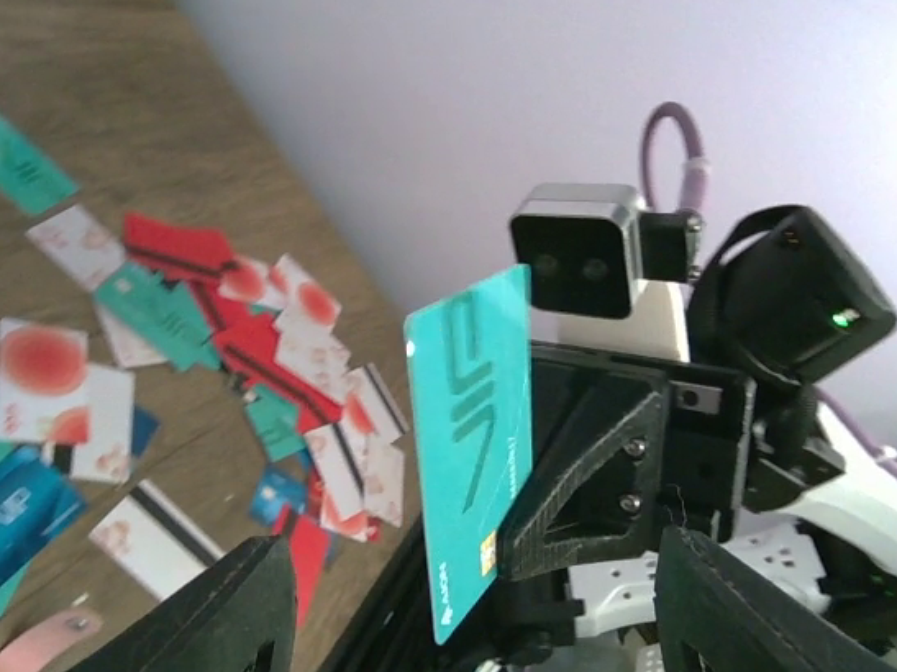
Would nudging the white-pink card near column 41, row 359 a little to the right in the camera's view make the gap between the white-pink card near column 41, row 359 and the gripper smaller or larger? Answer: smaller
If this photo were mirrored horizontally, would the teal plastic credit card near column 468, row 340 appear to the right or left of the blue VIP card near column 12, row 512? Answer: left
To put the blue VIP card near column 12, row 512 dead centre, is aiming the camera a bit more to the right the correct fix? Answer: no
Suppose the teal plastic credit card near column 468, row 340 and the white-pink card near column 41, row 359 swapped positions. From the camera's view, which side of the white-pink card near column 41, row 359 would the teal plastic credit card near column 468, row 340 sit on, left or right? Answer: left
Compared with the teal plastic credit card near column 468, row 340, does the white-pink card near column 41, row 359 need the focus ring turned more toward infinity? Answer: yes
If y grows downward from the top of the photo, does the white-pink card near column 41, row 359 have a bigger y than the blue VIP card near column 12, row 512? Answer: no
